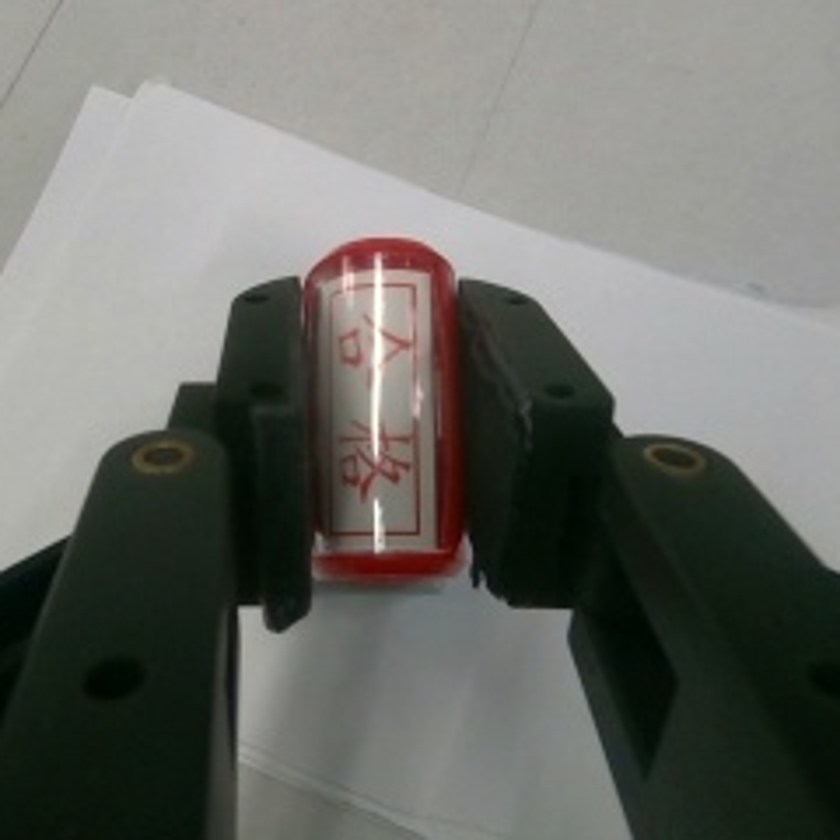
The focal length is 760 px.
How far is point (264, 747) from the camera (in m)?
0.125
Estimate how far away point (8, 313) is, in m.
0.141
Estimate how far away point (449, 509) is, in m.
0.103
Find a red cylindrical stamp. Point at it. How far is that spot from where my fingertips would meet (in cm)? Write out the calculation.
Where the fingertips would meet: pixel (359, 387), depth ≈ 10.8 cm
Red cylindrical stamp: pixel (379, 288), depth ≈ 10.8 cm
Ahead = object depth - fingertip depth = 10.8 - 10.8 = 0.0 cm
Right of the fingertips ≈ 0.3 cm
Down from the fingertips ≈ -1.4 cm
Total distance = sqrt(ahead^2 + right^2 + down^2) = sqrt(0.0^2 + 0.3^2 + (-1.4)^2) = 1.4 cm
